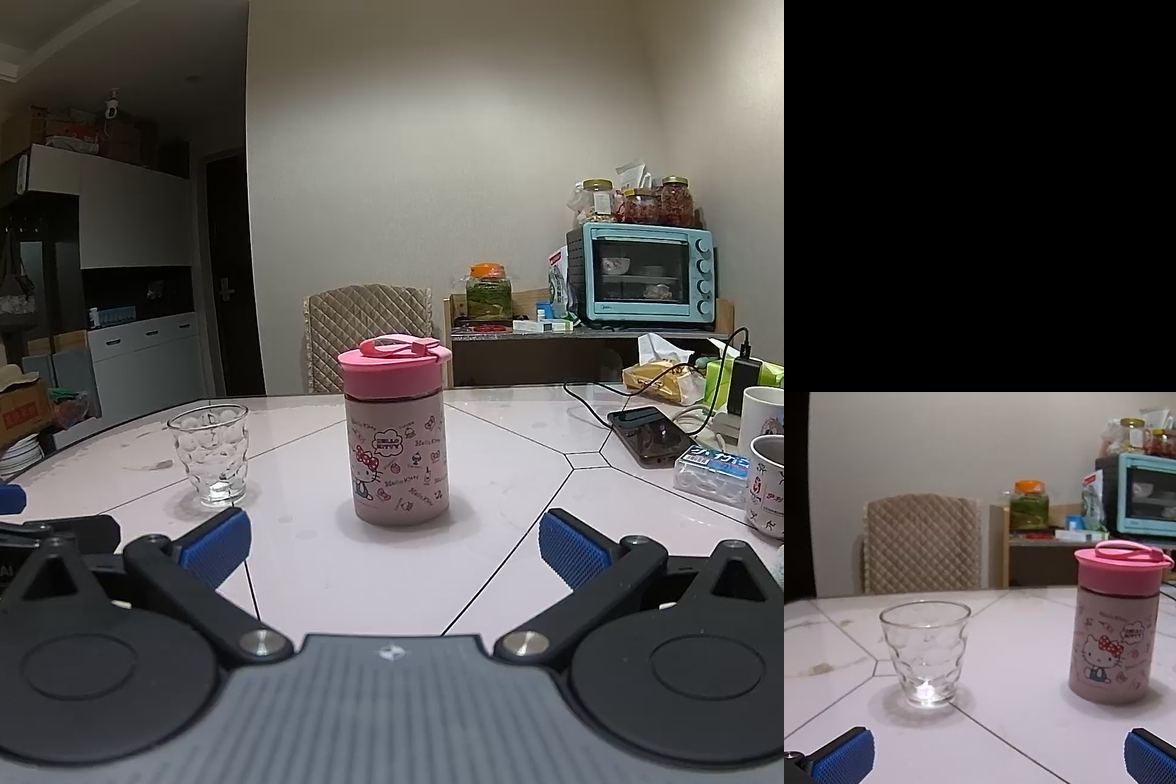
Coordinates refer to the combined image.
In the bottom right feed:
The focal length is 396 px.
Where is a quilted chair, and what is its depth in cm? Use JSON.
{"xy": [922, 543], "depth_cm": 134.8}
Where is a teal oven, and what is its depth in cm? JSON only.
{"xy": [1160, 504], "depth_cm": 129.9}
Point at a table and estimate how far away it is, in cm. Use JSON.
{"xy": [997, 751], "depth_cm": 30.5}
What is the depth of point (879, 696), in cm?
38.6
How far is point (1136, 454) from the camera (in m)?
1.21
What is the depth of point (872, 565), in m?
1.33
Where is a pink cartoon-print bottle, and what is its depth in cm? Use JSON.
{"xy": [1113, 645], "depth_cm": 35.2}
